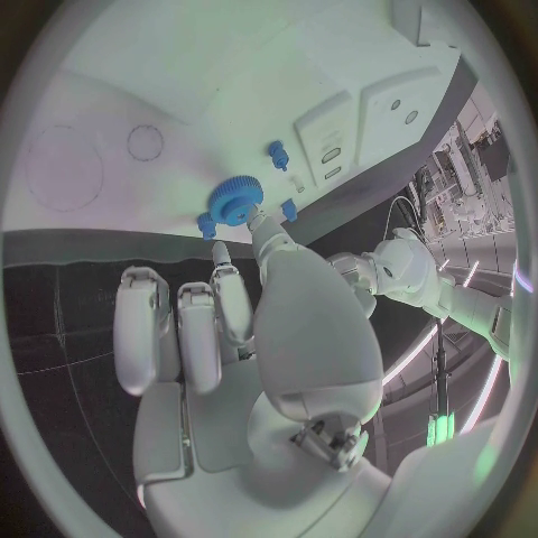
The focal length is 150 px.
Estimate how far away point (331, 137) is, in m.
0.11
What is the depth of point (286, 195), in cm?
20.2
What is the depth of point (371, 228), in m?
0.58
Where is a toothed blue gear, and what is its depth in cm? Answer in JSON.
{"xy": [230, 204], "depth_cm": 14.2}
